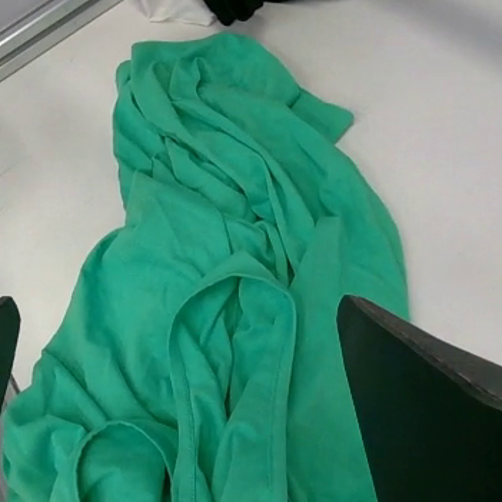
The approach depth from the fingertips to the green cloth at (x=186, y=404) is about seven centimetres.
